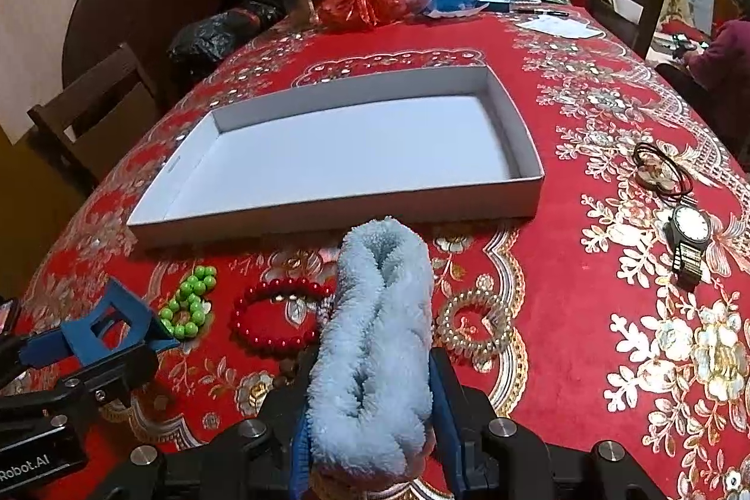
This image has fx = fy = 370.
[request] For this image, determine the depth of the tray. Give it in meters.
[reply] Approximately 0.244 meters.
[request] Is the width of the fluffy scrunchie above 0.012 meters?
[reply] Yes.
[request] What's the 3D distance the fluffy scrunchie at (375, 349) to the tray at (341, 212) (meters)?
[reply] Approximately 0.157 meters.
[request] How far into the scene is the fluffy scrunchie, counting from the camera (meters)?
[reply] Approximately 0.099 meters.
